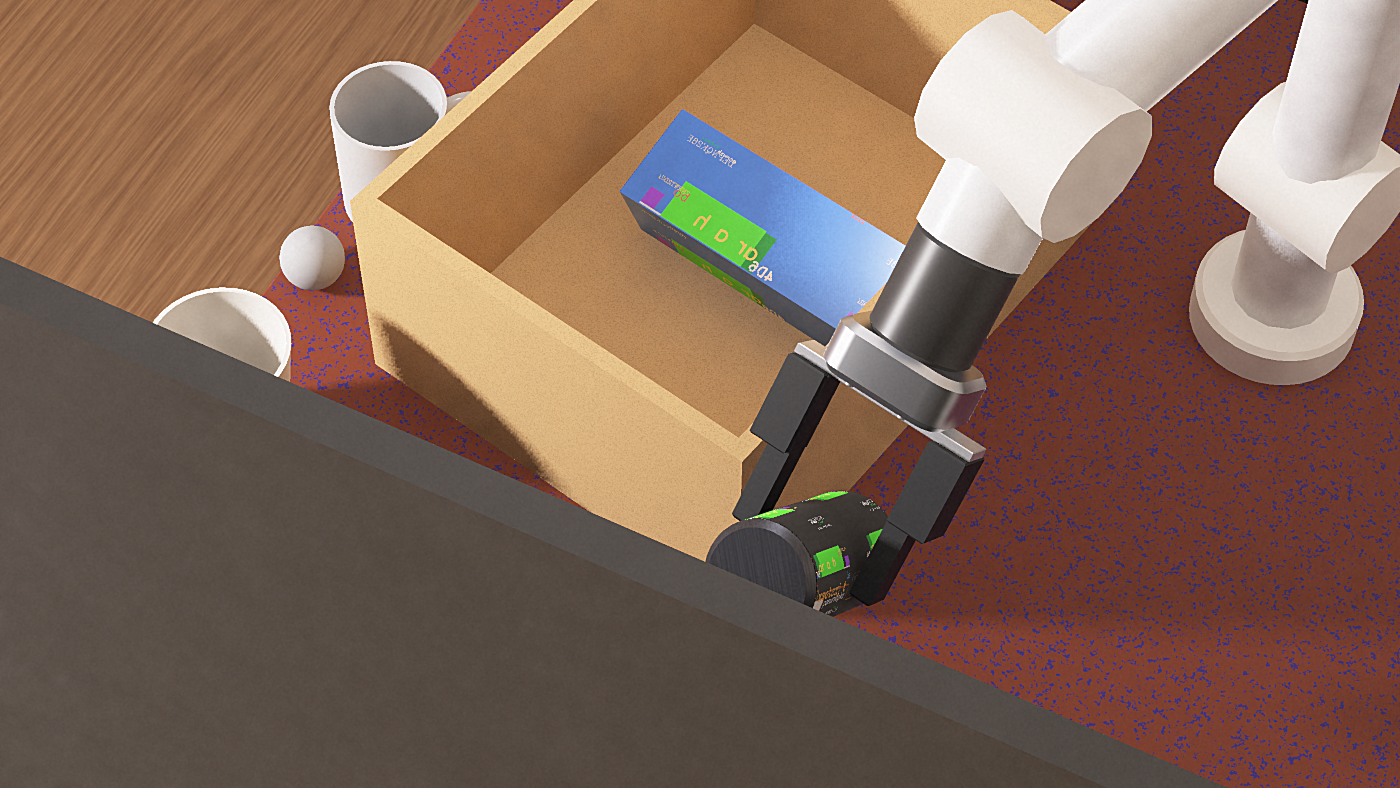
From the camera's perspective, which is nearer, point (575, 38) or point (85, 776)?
point (85, 776)

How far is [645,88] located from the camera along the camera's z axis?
187.5cm

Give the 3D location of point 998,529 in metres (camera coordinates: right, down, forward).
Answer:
(0.187, 0.085, 1.726)

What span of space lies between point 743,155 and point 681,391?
15.9cm

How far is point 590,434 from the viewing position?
1.655 m

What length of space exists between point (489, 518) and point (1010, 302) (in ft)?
2.609

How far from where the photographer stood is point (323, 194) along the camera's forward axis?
2.987 m

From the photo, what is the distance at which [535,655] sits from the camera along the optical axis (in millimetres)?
1151

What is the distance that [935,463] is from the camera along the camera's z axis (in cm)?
145.0

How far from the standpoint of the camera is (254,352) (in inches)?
68.39

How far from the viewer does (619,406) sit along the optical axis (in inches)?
63.17

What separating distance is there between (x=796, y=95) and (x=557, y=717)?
825 mm

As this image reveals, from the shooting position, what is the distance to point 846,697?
1051mm

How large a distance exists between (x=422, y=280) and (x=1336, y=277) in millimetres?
599

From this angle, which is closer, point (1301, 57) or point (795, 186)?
point (1301, 57)

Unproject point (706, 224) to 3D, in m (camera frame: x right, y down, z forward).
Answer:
(0.004, -0.110, 1.776)

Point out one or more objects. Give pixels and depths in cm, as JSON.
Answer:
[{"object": "ball", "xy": [312, 258], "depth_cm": 179.6}, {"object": "box", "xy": [758, 228], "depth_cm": 176.8}]

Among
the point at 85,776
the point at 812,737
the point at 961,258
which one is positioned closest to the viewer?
the point at 812,737
